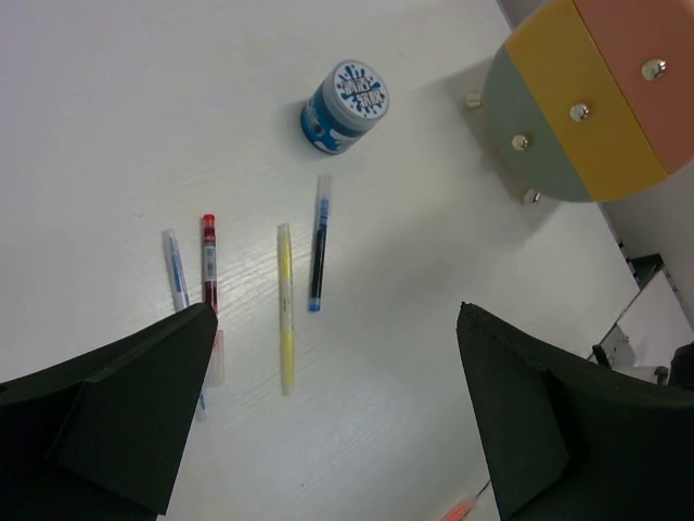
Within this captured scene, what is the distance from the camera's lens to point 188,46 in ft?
1.293

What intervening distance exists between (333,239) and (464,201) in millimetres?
203

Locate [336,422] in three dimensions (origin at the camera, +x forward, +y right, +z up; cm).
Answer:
(38.2, -1.3, -14.6)

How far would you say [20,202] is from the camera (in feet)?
0.987

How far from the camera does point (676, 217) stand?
71.1 centimetres

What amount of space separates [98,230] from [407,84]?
0.394 meters

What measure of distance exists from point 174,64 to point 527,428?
41.3 cm

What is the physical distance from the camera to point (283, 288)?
0.386 metres

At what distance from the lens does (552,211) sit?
2.068ft

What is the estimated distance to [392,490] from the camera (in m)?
0.394

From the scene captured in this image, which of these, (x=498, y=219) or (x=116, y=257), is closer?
(x=116, y=257)

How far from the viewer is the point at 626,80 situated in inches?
16.82

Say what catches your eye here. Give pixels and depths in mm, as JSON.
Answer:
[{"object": "white table", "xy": [129, 98], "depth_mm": 356}]

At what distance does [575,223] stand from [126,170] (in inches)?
24.26

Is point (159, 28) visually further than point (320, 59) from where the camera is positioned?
No

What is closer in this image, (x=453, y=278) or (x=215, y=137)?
(x=215, y=137)

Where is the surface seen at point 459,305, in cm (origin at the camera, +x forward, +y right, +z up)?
(49.1, 12.5, -5.1)

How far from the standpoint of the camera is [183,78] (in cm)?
38.5
